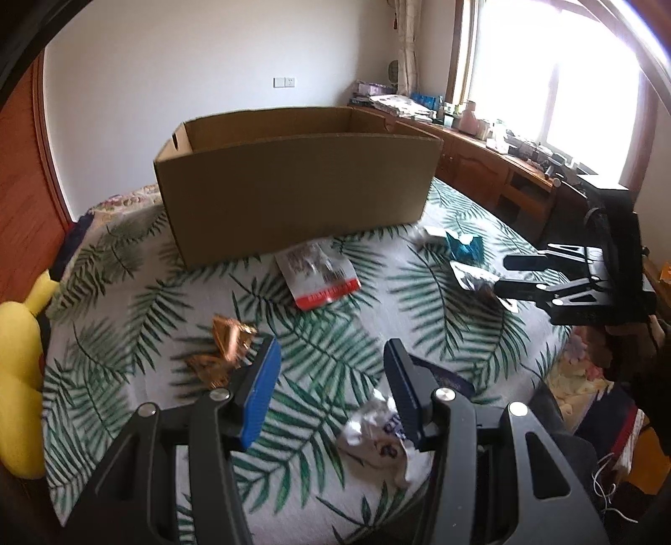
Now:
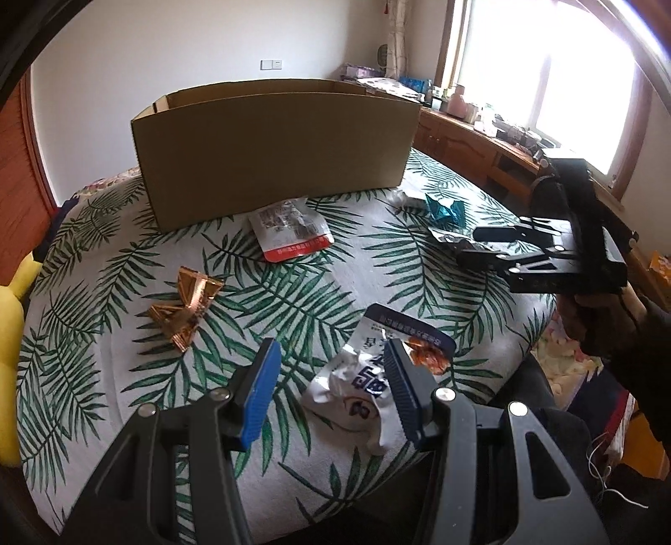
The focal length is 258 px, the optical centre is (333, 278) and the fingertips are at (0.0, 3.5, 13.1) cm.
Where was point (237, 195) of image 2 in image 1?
[263, 237]
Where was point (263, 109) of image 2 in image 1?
[291, 154]
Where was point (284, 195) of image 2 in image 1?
[308, 234]
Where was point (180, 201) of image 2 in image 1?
[207, 242]
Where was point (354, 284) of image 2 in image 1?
[381, 329]
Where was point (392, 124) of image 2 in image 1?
[414, 163]
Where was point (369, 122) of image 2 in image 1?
[391, 162]
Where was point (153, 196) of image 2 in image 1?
[178, 237]
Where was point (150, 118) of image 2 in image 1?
[174, 161]
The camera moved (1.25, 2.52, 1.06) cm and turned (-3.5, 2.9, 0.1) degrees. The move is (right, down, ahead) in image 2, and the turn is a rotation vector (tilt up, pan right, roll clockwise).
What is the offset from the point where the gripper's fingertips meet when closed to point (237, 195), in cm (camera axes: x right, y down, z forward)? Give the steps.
Same point in image 1: (263, 237)
Lens distortion: too large to triangulate
Depth ≈ 23.1 cm
Right of the camera ≈ -9.4 cm
Down from the camera ≈ -8.2 cm
Offset = (right, down, depth) - fingertips = (-9.4, -8.2, 23.1) - (0.0, 3.5, 13.1) = (-9.4, -11.7, 10.0) cm
Is that point where the fingertips would close? no
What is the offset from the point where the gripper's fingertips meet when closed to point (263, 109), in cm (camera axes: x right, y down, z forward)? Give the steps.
Same point in image 1: (291, 154)
Lens distortion: too large to triangulate
Depth ≈ 17.7 cm
Right of the camera ≈ -5.9 cm
Down from the camera ≈ -14.2 cm
Offset = (right, down, depth) - fingertips = (-5.9, -14.2, 17.7) - (0.0, 3.5, 13.1) = (-5.9, -17.7, 4.6) cm
Is that point where the fingertips would close? no
